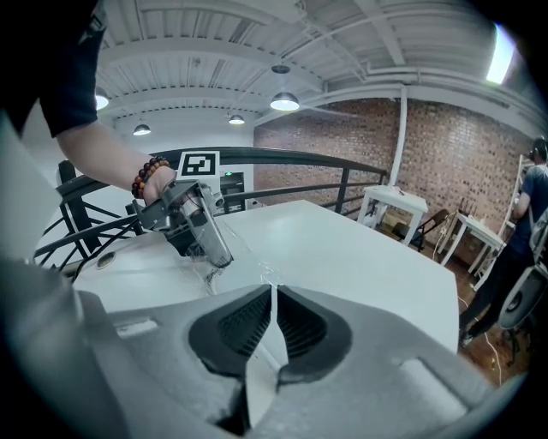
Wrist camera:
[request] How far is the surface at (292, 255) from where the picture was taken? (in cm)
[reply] 27.1
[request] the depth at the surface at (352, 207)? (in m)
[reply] 2.587
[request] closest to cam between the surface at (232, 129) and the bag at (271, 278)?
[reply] bag at (271, 278)
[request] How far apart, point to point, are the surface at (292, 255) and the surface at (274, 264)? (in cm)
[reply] 4.7
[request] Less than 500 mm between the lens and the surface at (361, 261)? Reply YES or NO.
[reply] YES
